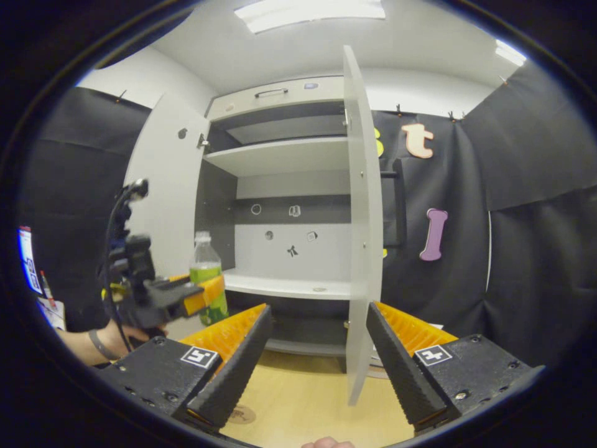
Estimate the camera's range to the spot at (419, 133).
(A) 1653 millimeters
(B) 885 millimeters
(C) 3085 millimeters
(B) 885 millimeters
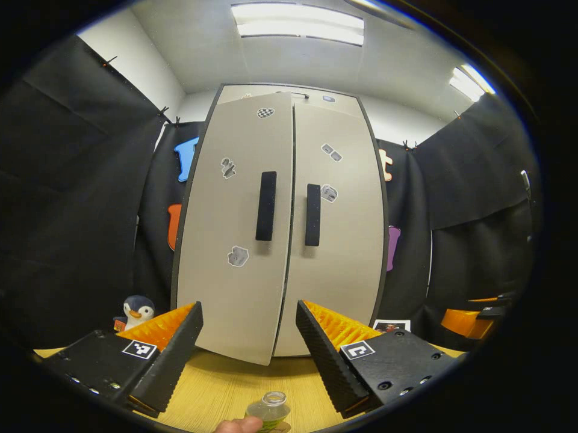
Estimate the camera's range to the spot at (282, 79).
(A) 563 millimeters
(B) 313 millimeters
(C) 1822 millimeters
(D) 1013 millimeters
(C) 1822 millimeters
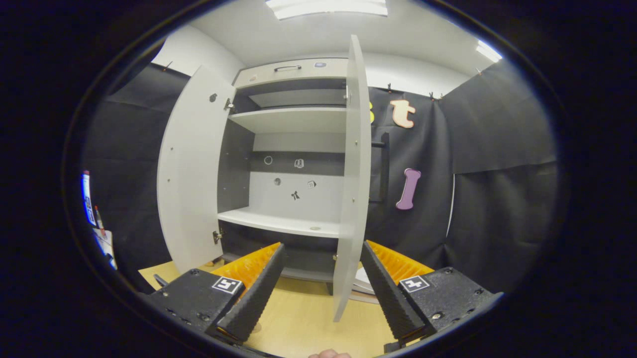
Estimate the camera's range to the spot at (409, 166).
(A) 436 millimeters
(B) 3513 millimeters
(C) 1752 millimeters
(D) 874 millimeters
(D) 874 millimeters
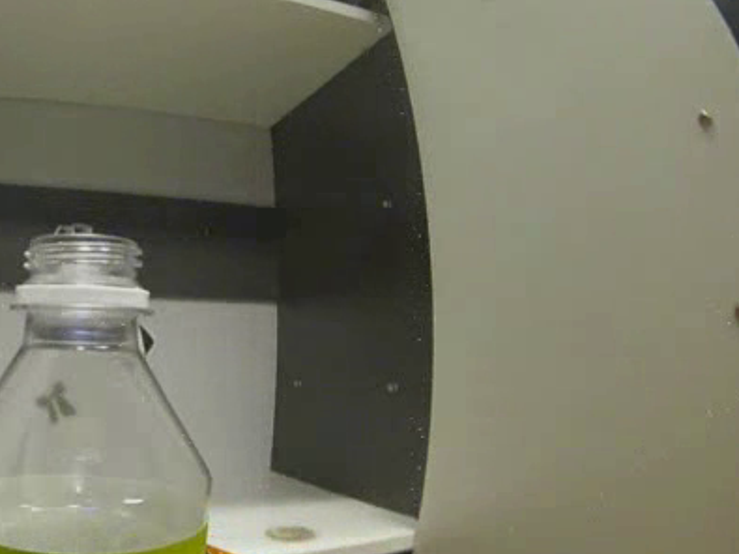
Estimate the camera's range to the spot at (386, 100).
(A) 121 millimeters
(B) 482 millimeters
(C) 304 millimeters
(D) 192 millimeters
(B) 482 millimeters
